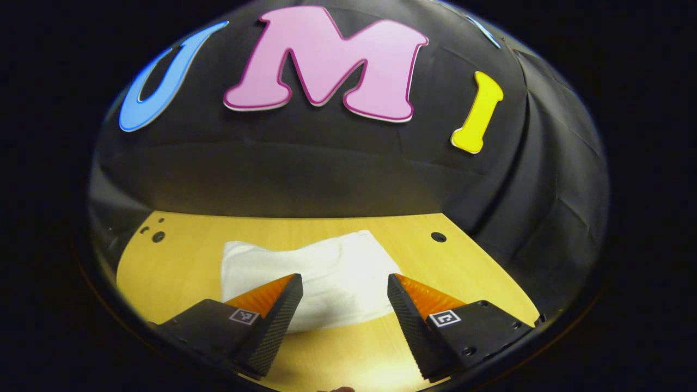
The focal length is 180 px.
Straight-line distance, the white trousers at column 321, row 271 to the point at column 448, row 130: 46.0 cm.
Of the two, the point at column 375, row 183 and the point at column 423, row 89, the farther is the point at column 375, row 183.
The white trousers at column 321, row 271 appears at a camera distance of 30.1 cm.
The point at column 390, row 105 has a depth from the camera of 27.9 cm.
